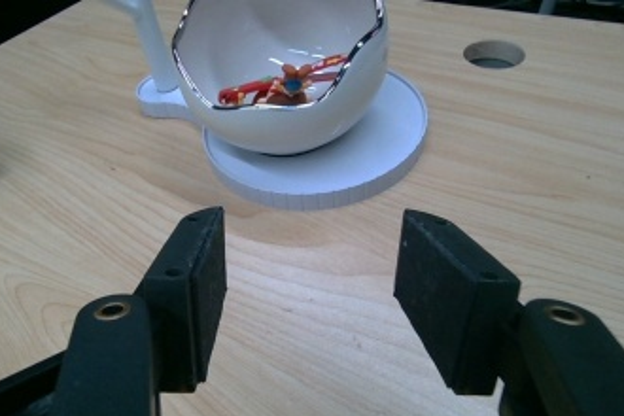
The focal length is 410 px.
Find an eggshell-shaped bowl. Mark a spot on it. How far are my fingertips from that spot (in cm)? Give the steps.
Where the fingertips would meet: at (311, 250), depth ~ 11.2 cm
Eggshell-shaped bowl: at (239, 36), depth ~ 30.7 cm
Forward = object depth - fingertip depth = 30.7 - 11.2 = 19.5 cm
Right of the fingertips ~ -3.9 cm
Down from the fingertips ~ -14.9 cm
Distance = sqrt(forward**2 + right**2 + down**2) = sqrt(19.5**2 + (-3.9)**2 + (-14.9)**2) = 24.8 cm
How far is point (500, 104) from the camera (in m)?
0.315
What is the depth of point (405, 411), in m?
0.185
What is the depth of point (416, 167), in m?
0.283
